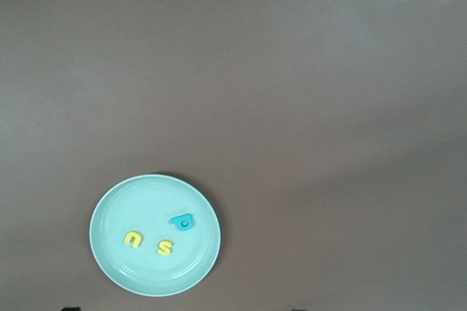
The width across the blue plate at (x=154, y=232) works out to 19.7 cm.
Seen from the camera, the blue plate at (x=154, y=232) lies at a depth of 55.9 cm.
